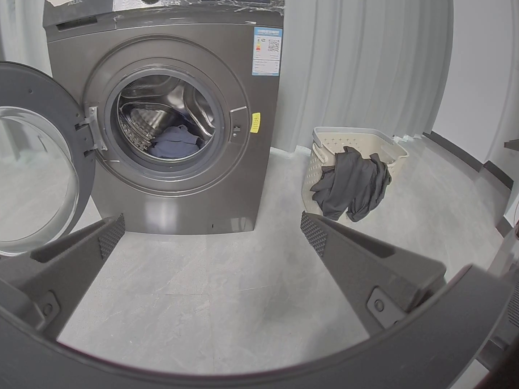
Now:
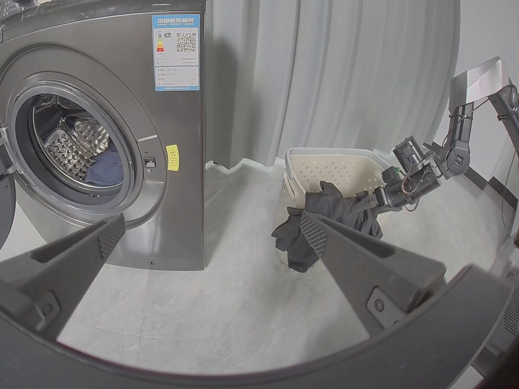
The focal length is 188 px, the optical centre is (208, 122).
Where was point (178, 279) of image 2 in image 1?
[232, 240]
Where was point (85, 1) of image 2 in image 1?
[207, 10]
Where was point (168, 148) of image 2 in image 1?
[254, 115]
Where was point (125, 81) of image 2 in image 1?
[231, 68]
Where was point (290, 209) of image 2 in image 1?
[323, 168]
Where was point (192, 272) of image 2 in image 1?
[243, 233]
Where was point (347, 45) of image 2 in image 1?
[354, 46]
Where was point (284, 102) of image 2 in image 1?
[304, 94]
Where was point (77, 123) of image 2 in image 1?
[134, 111]
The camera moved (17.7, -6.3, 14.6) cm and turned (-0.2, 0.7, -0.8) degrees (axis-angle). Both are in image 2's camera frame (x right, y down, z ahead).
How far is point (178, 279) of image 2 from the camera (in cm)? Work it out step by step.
Match in image 1: (232, 240)
Lens distortion: too large to triangulate
Estimated depth ≈ 50.5 cm
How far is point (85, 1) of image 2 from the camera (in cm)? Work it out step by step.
Match in image 1: (207, 10)
Lens distortion: too large to triangulate
Estimated depth ≈ 21.4 cm
